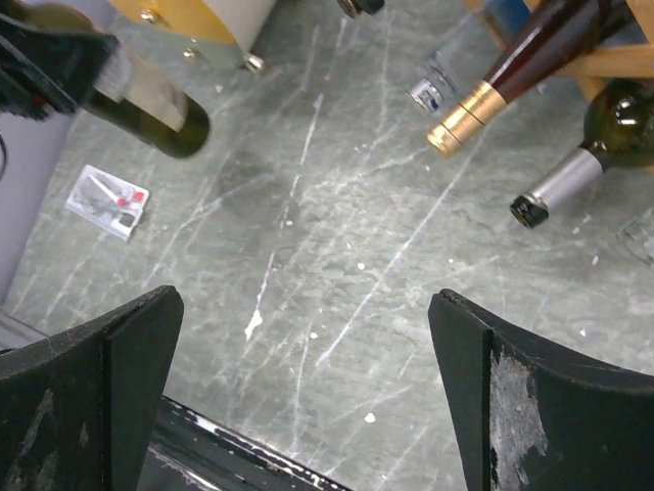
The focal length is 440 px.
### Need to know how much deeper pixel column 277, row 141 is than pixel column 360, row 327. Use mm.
Looks like 107 millimetres.

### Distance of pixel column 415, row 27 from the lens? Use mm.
Depth: 544 millimetres.

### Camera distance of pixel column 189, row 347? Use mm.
Estimated at 569 millimetres.

